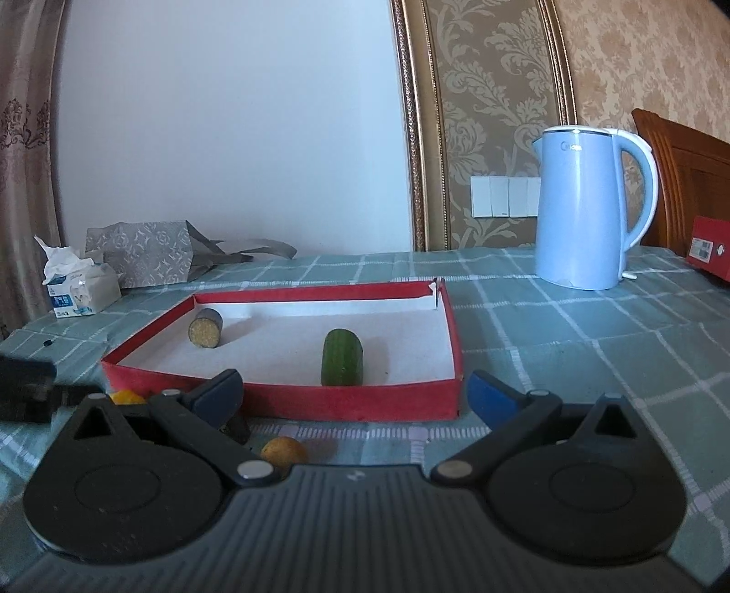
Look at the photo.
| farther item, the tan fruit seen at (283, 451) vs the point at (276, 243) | The point at (276, 243) |
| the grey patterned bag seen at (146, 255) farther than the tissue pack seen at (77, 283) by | 11.8cm |
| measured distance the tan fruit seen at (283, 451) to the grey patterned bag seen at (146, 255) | 56.2cm |
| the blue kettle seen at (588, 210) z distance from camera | 38.4cm |
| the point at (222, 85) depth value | 75.1cm |
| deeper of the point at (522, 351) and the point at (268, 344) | The point at (268, 344) |
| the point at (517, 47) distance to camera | 56.3cm |
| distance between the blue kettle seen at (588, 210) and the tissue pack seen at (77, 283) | 82.6cm |
